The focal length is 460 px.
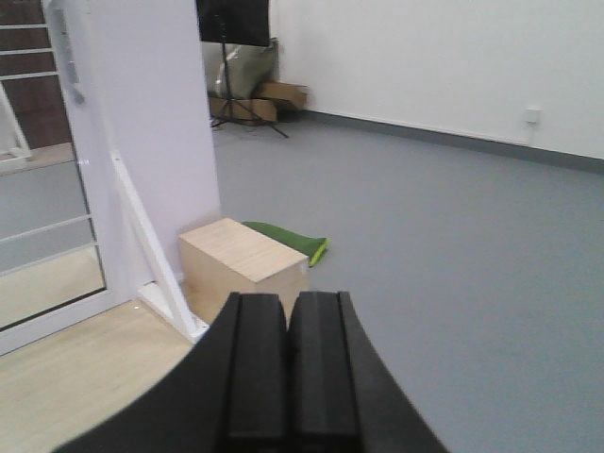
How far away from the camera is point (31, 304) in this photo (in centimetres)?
158.2

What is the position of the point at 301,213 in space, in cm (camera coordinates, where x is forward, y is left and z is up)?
(244.8, -6.1, -4.1)

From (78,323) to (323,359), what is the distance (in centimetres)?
173.8

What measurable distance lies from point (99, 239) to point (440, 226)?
1.51 meters

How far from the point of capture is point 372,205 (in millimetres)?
2512

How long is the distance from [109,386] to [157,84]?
3.193ft

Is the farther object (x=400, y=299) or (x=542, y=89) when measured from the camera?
(x=542, y=89)

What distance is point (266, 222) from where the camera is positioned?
93.57 inches

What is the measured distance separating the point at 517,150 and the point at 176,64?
2.43 meters

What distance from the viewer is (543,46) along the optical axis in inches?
112.17

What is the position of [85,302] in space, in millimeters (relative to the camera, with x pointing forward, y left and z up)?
(1626, 711, -336)

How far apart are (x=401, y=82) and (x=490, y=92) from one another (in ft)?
2.27

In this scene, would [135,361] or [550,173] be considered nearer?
[135,361]

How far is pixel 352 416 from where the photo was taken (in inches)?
3.01

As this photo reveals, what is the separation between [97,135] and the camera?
1.51 m

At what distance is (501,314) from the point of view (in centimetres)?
159.6

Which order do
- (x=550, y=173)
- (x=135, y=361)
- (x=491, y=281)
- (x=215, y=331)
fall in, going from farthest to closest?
(x=550, y=173), (x=491, y=281), (x=135, y=361), (x=215, y=331)

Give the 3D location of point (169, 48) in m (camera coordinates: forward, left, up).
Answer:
(1.601, 0.413, 0.541)

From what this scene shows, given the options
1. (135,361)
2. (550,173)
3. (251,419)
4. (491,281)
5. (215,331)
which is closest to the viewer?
(251,419)

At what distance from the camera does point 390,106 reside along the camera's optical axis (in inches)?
147.44

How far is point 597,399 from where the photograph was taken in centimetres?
124.4

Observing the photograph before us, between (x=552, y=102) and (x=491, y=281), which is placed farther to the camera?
(x=552, y=102)

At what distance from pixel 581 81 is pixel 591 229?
110.3 cm
